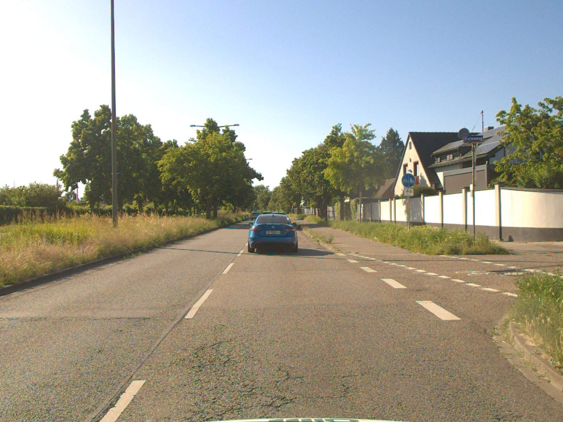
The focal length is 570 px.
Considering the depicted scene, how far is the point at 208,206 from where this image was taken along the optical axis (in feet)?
198

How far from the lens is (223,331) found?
7121 mm

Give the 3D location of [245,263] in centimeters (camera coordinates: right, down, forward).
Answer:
(-108, 148, 1691)

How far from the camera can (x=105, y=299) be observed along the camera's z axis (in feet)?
32.4

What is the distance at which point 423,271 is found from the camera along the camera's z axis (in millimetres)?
13364

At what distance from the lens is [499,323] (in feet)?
24.4

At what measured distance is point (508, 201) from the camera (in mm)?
21783

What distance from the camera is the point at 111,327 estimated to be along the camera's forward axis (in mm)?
7399

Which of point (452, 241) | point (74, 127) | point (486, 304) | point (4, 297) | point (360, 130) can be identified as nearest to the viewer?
point (486, 304)

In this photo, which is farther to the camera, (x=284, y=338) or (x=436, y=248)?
(x=436, y=248)

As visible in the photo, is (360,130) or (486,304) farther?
(360,130)

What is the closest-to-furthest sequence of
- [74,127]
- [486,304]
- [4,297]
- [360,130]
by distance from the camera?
[486,304] < [4,297] < [360,130] < [74,127]

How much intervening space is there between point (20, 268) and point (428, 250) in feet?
40.6

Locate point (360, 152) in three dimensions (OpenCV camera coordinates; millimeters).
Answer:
(5435, -3849, 38897)

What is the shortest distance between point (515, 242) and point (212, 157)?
4019 cm

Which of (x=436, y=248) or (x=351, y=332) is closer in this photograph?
(x=351, y=332)

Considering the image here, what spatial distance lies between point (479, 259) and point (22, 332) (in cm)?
1196

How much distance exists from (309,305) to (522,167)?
50.0 ft

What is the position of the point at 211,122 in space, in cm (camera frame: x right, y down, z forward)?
(-850, -1034, 6930)

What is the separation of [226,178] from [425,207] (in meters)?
28.5

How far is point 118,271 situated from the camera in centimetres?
1471

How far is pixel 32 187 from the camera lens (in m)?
74.6

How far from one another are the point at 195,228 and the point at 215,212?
3207cm
